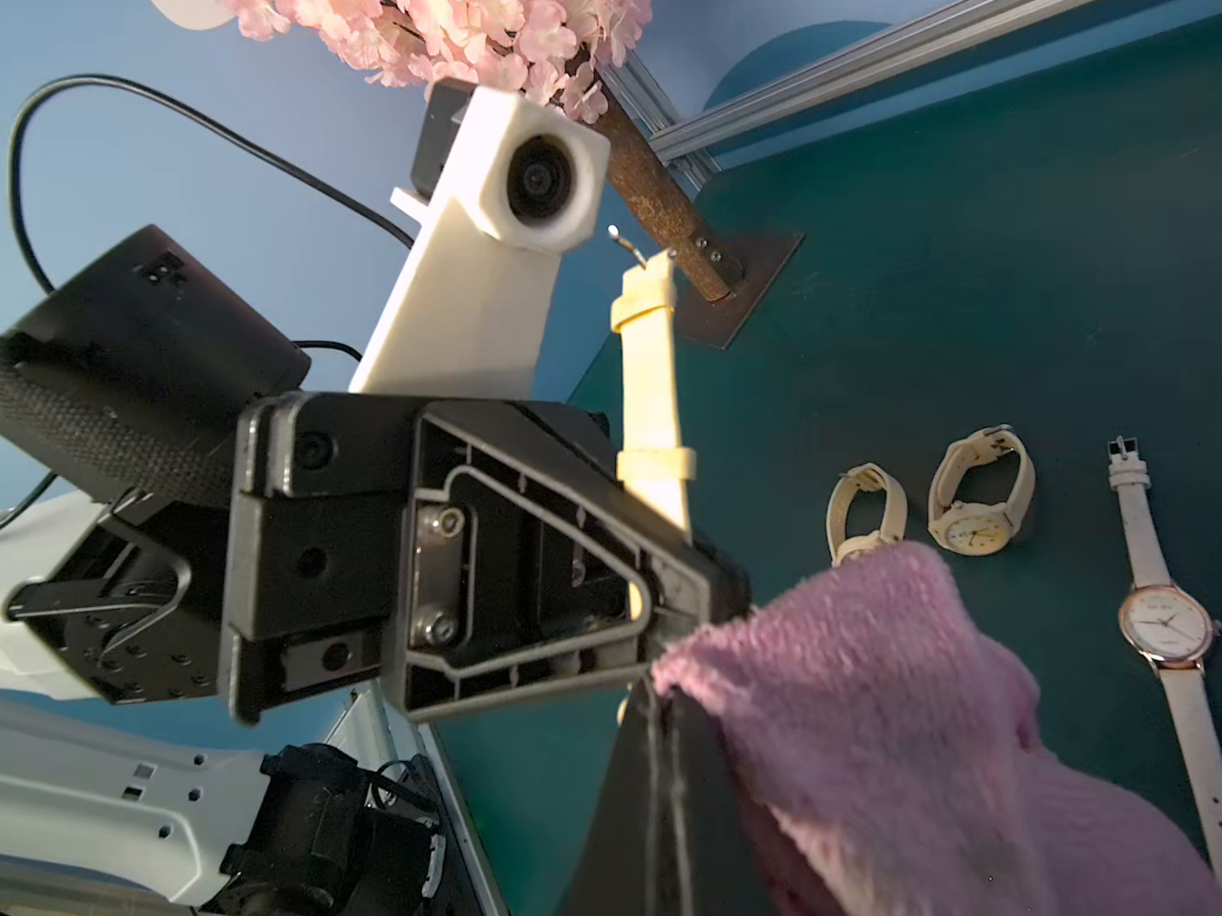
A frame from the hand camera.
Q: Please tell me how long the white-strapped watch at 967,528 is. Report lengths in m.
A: 0.075 m
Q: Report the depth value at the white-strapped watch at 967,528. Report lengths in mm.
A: 302 mm
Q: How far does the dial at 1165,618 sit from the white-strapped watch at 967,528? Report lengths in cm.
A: 8.1 cm
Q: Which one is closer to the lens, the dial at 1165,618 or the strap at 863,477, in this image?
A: the dial
